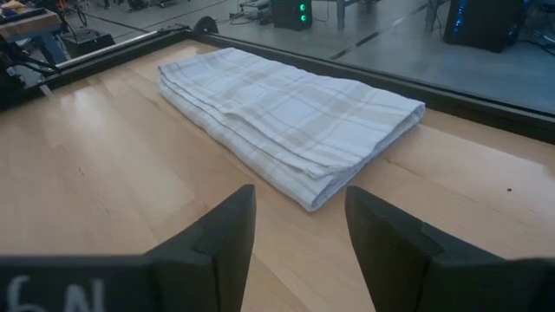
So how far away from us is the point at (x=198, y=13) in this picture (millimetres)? The point at (x=198, y=13) sits about 4455 millimetres away.
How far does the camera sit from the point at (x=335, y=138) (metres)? Looks like 0.258 metres.
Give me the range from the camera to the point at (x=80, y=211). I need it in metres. Around 0.268 metres.
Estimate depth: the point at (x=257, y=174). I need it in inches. The camera is 10.6 inches from the point at (x=257, y=174).
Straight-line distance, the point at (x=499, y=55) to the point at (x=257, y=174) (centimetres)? Somewhere around 284.0 centimetres.
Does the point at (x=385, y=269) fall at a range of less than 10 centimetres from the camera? Yes.
